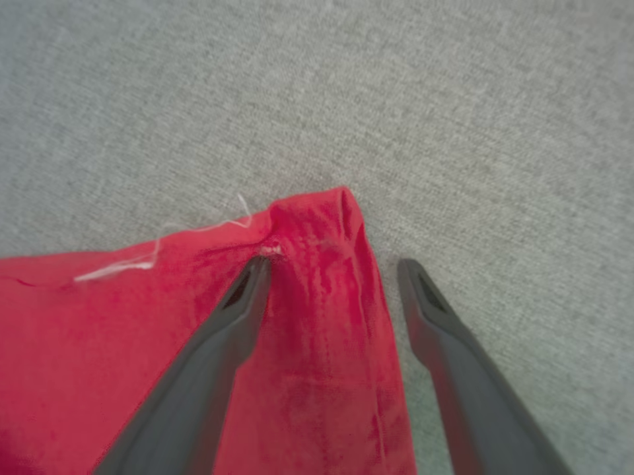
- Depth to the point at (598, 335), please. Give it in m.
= 0.093
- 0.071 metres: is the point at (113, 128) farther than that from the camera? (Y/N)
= Y
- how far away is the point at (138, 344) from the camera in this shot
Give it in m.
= 0.106
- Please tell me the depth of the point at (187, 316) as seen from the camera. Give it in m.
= 0.105
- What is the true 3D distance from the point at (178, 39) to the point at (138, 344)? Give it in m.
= 0.103
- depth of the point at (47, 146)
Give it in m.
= 0.113
